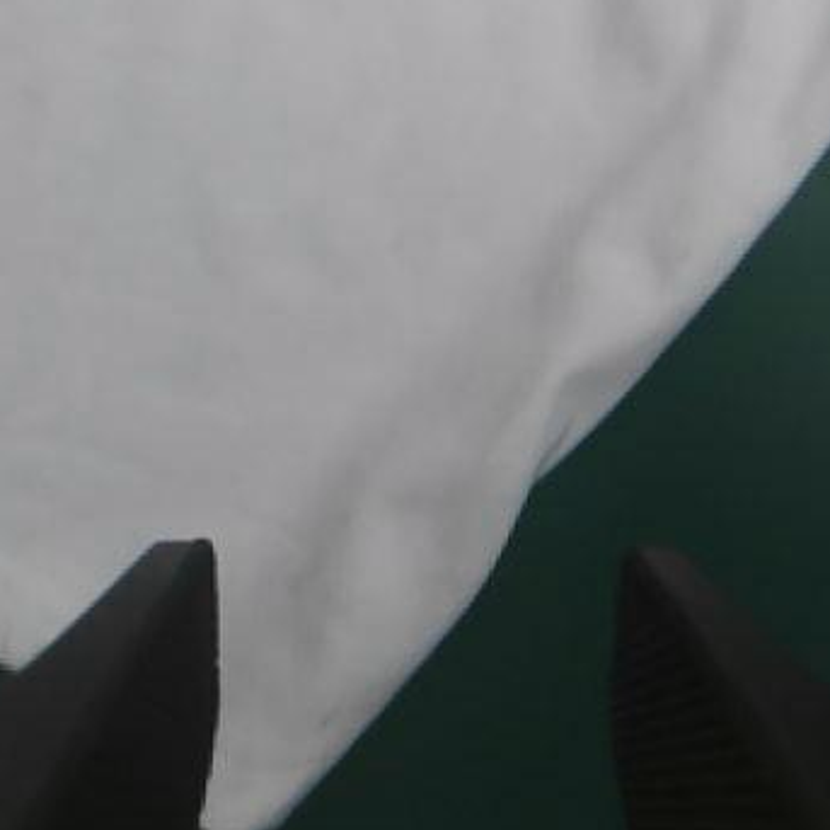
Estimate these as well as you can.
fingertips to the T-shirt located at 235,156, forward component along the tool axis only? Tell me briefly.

About 11.8 cm.

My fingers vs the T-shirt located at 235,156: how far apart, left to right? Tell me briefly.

About 3.3 cm left, I think.

